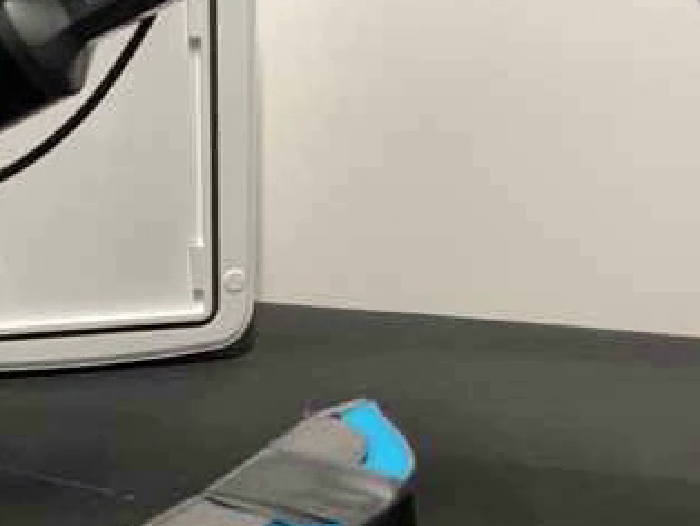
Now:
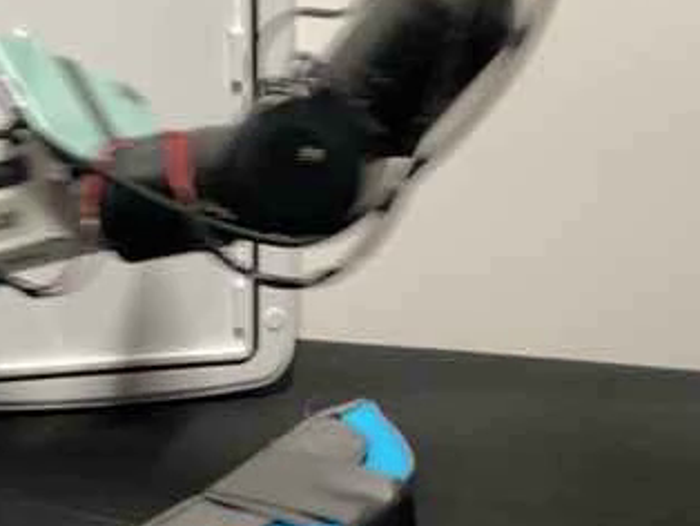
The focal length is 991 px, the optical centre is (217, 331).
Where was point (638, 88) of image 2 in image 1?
[599, 48]
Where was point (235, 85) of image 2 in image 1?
[193, 41]
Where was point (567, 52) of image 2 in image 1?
[529, 11]
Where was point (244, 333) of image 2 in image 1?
[204, 294]
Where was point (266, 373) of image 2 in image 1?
[226, 334]
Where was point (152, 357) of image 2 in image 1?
[113, 319]
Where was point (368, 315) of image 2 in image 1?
[330, 277]
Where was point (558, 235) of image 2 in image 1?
[518, 197]
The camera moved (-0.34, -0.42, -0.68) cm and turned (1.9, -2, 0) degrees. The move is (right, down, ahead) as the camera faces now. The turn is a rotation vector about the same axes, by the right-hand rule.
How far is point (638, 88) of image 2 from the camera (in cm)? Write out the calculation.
Same point in image 1: (599, 48)
Lens distortion: small
With the camera's turn undone = (599, 48) rotated by (-1.9, 2, 0) degrees = (636, 79)
Disparity in y = 79 − 88 = -9 px, too small to triangulate
Depth ≈ 73.7 cm
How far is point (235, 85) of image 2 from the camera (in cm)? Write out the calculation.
Same point in image 1: (193, 41)
Lens distortion: small
With the camera's turn undone = (193, 41) rotated by (-1.9, 2, 0) degrees = (228, 76)
Disparity in y = 76 − 85 = -9 px, too small to triangulate
Depth ≈ 67.1 cm
